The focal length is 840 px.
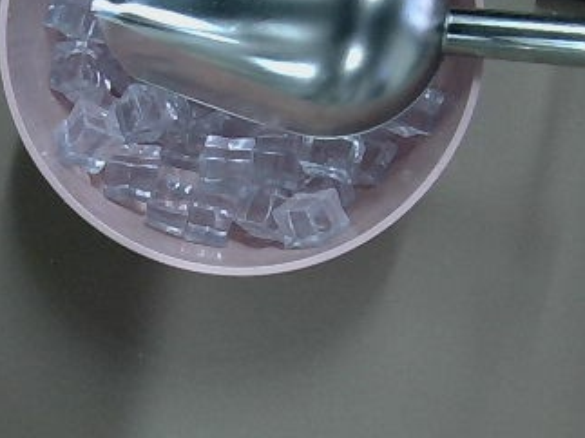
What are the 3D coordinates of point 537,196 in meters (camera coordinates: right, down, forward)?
(0.124, -0.011, 0.446)

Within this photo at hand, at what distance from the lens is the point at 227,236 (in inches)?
14.98

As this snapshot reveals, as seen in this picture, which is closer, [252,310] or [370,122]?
[370,122]

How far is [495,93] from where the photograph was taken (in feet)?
1.478

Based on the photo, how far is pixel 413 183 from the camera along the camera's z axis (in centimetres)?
35.3

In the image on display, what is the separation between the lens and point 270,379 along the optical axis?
0.422 metres

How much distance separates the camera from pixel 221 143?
37.7 cm

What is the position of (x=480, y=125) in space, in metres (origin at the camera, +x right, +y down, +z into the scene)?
(0.096, -0.047, 0.448)

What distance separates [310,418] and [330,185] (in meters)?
0.124

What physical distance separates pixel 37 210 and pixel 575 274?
276 millimetres

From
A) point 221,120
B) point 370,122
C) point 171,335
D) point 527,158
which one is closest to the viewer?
point 370,122

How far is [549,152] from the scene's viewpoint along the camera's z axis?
44.9cm

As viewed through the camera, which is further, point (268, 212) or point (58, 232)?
point (58, 232)

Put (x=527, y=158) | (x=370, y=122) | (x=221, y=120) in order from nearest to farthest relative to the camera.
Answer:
(x=370, y=122)
(x=221, y=120)
(x=527, y=158)

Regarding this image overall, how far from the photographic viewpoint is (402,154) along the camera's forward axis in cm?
38.6

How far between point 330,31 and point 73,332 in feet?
0.649

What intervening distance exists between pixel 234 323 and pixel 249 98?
0.415ft

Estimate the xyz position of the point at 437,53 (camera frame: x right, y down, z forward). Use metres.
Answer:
(0.056, -0.064, 0.340)

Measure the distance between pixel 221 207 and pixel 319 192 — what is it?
0.044m

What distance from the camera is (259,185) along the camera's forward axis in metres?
0.378

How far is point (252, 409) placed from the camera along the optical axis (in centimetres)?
41.9

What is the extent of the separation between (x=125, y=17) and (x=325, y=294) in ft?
0.554
